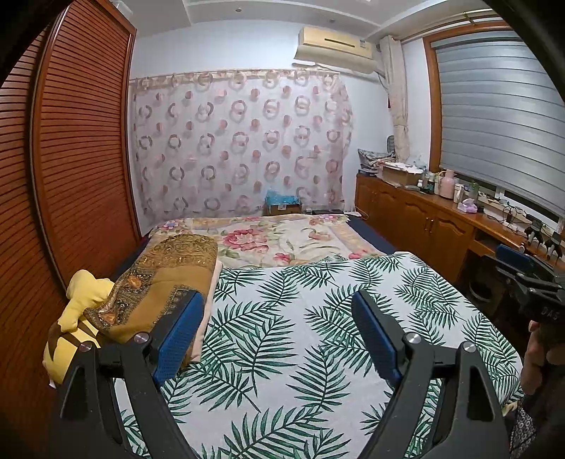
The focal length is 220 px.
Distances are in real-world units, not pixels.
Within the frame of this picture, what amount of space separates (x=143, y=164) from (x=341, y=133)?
6.577 feet

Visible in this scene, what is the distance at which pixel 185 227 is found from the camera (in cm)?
132.2

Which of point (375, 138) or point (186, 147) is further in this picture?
point (375, 138)

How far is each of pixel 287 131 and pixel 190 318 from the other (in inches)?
82.57

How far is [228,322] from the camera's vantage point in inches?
12.89

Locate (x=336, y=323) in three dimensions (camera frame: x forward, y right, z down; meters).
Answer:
(0.323, 0.098, 0.138)

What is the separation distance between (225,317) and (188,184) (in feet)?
6.157

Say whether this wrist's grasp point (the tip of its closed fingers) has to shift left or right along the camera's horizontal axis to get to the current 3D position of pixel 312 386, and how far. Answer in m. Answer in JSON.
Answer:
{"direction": "right", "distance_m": 0.046}

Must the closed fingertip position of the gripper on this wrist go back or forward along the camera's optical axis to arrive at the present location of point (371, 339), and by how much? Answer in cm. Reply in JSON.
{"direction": "back", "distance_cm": 4.7}

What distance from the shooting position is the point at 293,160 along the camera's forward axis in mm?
2027

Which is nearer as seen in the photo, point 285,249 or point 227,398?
point 227,398

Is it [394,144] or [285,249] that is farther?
[394,144]

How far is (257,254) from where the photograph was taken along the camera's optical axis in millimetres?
1066

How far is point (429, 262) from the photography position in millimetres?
1292

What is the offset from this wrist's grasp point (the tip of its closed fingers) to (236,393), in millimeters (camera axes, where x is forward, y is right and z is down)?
(81, -47, 153)

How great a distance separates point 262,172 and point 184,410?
202.2 centimetres

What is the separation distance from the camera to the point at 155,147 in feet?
5.669

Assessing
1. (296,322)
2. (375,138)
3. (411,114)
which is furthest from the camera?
(375,138)

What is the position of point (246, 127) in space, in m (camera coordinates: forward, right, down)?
(1.825, -0.266, -1.018)

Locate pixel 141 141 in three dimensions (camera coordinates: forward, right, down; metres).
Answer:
(1.672, -1.290, -0.928)

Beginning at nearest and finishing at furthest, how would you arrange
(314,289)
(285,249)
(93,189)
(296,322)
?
1. (296,322)
2. (314,289)
3. (93,189)
4. (285,249)

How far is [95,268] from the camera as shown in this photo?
0.677 m

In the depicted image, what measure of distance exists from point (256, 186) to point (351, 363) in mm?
1953

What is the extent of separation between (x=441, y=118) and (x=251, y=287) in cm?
215.5

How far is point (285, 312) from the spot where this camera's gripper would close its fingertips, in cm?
23.9

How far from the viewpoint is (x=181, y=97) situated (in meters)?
1.588

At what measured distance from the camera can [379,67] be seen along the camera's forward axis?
5.487 ft
